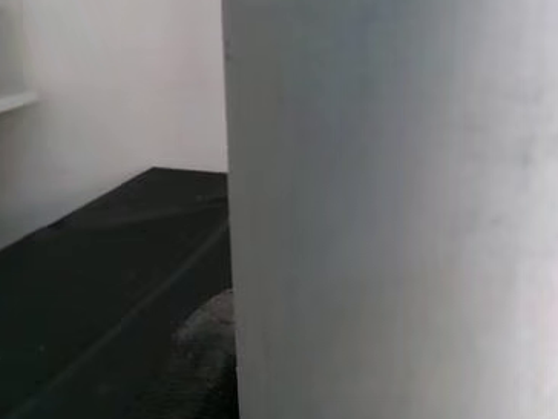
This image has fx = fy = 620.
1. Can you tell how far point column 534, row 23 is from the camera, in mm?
47 mm
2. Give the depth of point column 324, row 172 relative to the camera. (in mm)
52 mm
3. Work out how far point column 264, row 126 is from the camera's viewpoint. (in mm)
55 mm
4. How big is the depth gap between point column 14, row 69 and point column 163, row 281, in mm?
259 mm
